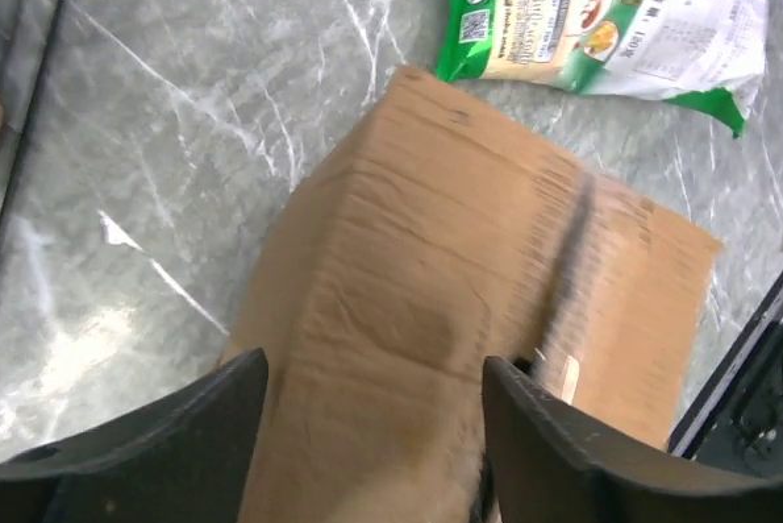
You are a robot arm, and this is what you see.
side shift to align with the green snack bag at pixel (679, 44)	Right by 7.8 inches
the green snack bag at pixel (679, 44) approach-axis distance ahead of gripper	11.1 inches
